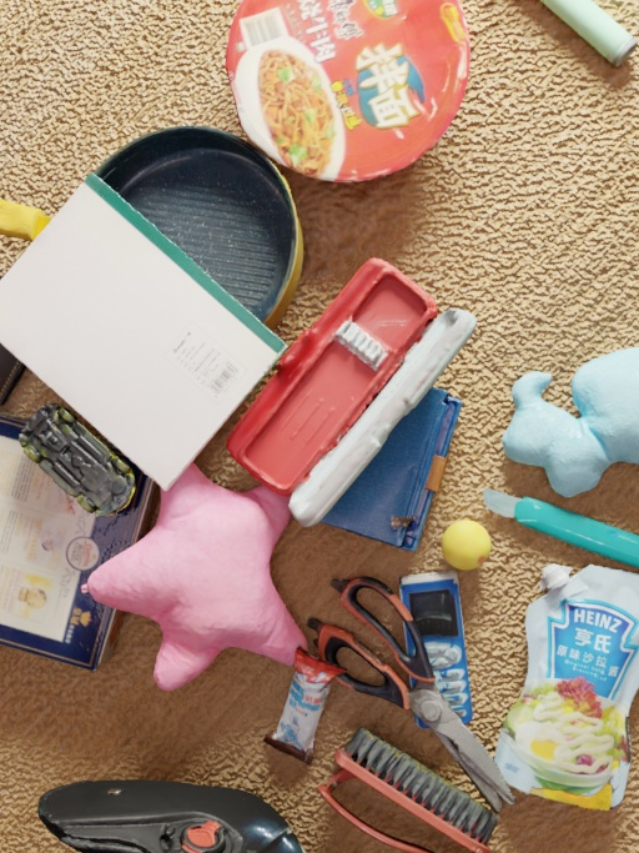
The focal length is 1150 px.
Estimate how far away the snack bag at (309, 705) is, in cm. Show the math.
Edges: (320, 659), (284, 753)
Real span parallel to the image plane ≈ 8.1 cm
Span in the image = √((320 − 284)² + (753 − 659)²) = 101 px
Distance = focal length × real span / span in the image = 1150 × 8.1 / 101 = 92.2 cm
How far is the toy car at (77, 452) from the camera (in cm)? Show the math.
Edges: (31, 416), (128, 506)
Real span parallel to the image plane ≈ 10.5 cm
Span in the image = √((128 − 31)² + (506 − 416)²) = 132 px
Distance = focal length × real span / span in the image = 1150 × 10.5 / 132 = 91.5 cm
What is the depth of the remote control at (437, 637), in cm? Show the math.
Edges: (444, 572), (464, 723)
Real span parallel to the image plane ≈ 12.5 cm
Span in the image = √((464 − 444)² + (723 − 572)²) = 152 px
Distance = focal length × real span / span in the image = 1150 × 12.5 / 152 = 94.6 cm
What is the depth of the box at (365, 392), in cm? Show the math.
Edges: (423, 288), (262, 484)
Real span parallel to the image plane ≈ 19.6 cm
Span in the image = √((423 − 262)² + (484 − 288)²) = 254 px
Distance = focal length × real span / span in the image = 1150 × 19.6 / 254 = 88.7 cm
